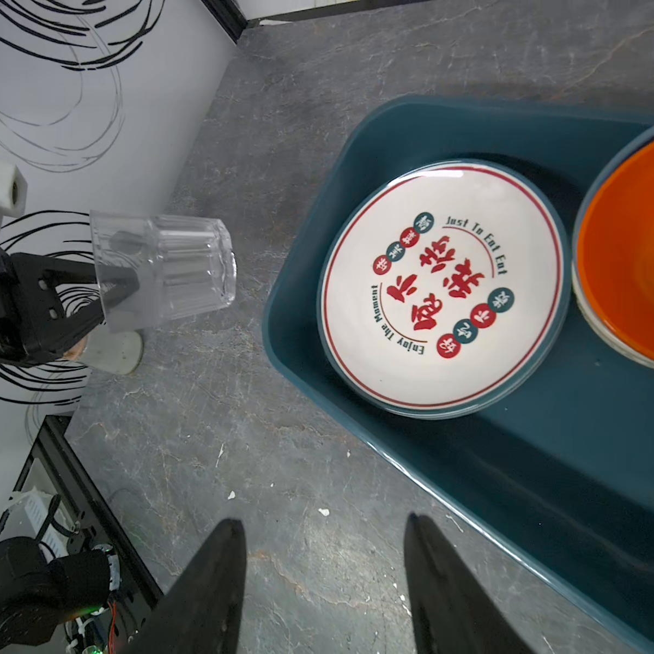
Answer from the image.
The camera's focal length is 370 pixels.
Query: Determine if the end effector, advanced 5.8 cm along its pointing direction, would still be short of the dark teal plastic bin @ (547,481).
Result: Yep.
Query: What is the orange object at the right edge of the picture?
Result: A bowl
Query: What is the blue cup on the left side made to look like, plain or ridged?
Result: The cup on the left is clear rather than blue, and it has ridged sides.
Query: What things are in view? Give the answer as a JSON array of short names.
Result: ["clear plastic cup", "black robot gripper holding the cup", "teal tray", "white plate with red and teal print", "orange bowl", "grey marbled surface", "black cables", "gripper fingers at the bottom edge"]
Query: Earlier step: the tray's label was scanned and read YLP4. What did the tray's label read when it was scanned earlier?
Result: YLP4
